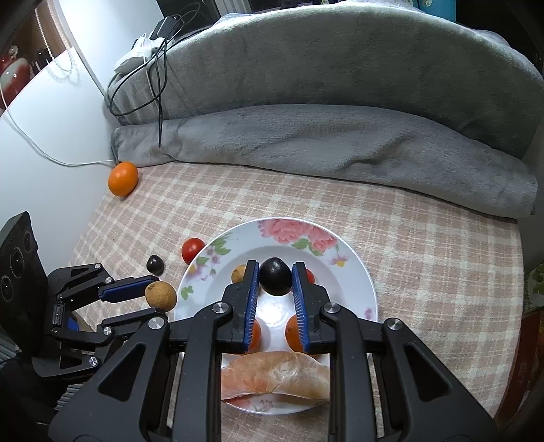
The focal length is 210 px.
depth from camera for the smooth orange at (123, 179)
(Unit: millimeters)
roughly 332mm
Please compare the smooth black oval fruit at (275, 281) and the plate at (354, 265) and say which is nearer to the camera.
the smooth black oval fruit
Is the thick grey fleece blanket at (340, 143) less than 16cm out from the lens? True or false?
false
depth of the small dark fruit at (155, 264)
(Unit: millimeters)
roughly 229mm
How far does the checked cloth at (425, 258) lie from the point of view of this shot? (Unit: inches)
roughly 6.6in
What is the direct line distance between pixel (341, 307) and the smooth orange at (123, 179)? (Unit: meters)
roughly 0.426m
